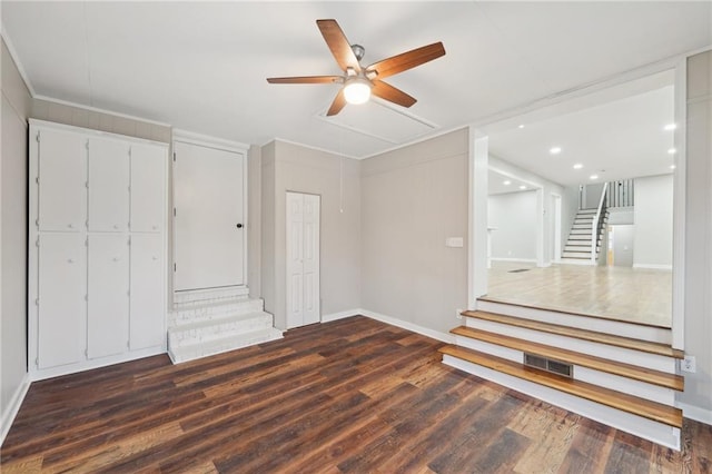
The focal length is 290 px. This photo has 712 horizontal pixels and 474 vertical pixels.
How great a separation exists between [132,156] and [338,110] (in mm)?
2494

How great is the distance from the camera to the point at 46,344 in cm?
284

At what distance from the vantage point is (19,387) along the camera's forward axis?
2.48 meters

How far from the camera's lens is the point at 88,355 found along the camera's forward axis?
10.0 feet

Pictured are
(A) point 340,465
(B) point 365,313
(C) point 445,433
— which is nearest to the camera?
(A) point 340,465

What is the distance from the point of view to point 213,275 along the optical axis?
4.42 m

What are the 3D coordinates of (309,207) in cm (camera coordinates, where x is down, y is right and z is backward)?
(-49, -77, -478)

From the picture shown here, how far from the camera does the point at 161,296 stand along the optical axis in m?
3.48

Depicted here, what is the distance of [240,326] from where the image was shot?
4039 mm

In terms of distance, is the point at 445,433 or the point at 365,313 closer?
the point at 445,433

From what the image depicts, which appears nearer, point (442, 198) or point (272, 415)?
point (272, 415)

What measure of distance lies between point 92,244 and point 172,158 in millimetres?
1549

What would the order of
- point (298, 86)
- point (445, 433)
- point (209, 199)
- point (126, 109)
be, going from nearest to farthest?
point (445, 433), point (298, 86), point (126, 109), point (209, 199)

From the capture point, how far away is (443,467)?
1828 mm

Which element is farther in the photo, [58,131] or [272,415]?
[58,131]

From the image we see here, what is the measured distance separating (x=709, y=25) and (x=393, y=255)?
3.84m

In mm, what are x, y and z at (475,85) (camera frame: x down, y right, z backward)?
(-1499, 1181, -2818)

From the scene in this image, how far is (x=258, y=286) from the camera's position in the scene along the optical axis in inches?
185

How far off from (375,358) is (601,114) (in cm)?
431

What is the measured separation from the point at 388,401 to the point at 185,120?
4050 millimetres

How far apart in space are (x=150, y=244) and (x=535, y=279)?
6691mm

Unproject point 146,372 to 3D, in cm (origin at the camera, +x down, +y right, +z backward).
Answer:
(145, -225, -306)

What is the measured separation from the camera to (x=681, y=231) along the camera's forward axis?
2.35 meters
